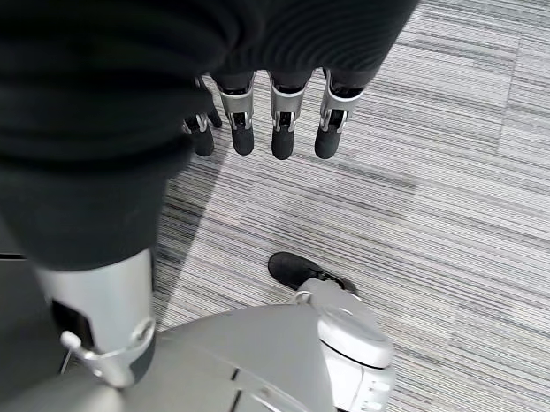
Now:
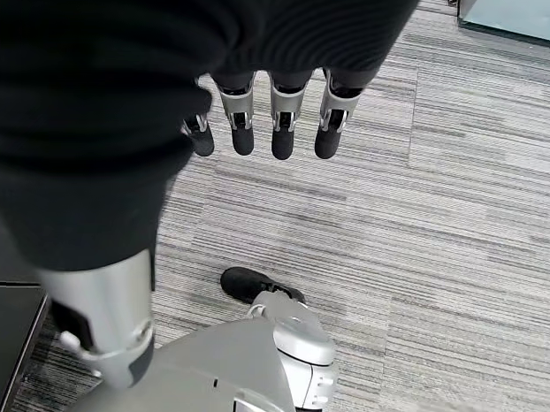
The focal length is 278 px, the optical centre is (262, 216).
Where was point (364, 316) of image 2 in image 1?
[424, 321]
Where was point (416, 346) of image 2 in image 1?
[481, 360]
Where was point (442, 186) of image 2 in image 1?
[537, 181]
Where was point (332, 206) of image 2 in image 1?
[398, 194]
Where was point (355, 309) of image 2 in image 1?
[413, 312]
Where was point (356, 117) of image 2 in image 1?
[437, 89]
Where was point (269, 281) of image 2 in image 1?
[319, 269]
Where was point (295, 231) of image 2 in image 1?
[352, 219]
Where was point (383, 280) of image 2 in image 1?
[450, 284]
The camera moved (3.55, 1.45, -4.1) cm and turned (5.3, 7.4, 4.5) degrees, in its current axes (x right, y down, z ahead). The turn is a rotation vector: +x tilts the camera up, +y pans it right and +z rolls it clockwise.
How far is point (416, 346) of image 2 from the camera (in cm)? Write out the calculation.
Match in image 1: (481, 360)
Lens distortion: small
Corrected for the turn = (481, 360) rotated by (-5.3, -7.4, -4.5) degrees = (447, 363)
Disparity in x = 447 - 416 = 31 px
Pixels from centre = 447 - 262 = 185 px
Depth = (focal length · move right - pixels from centre · move ahead) / disparity = (278 · 3.55 - 185 · (-4.1)) / 31 = (986.9 - (-758.5)) / 31 = 1745.4 / 31 = 56.3 cm
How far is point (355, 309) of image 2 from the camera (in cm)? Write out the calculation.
Match in image 1: (413, 312)
Lens distortion: small
Corrected for the turn = (413, 312) rotated by (-5.3, -7.4, -4.5) degrees = (381, 324)
Disparity in x = 381 - 355 = 26 px
Pixels from centre = 381 - 262 = 119 px
Depth = (focal length · move right - pixels from centre · move ahead) / disparity = (278 · 3.55 - 119 · (-4.1)) / 26 = (986.9 - (-487.9)) / 26 = 1474.8 / 26 = 56.7 cm
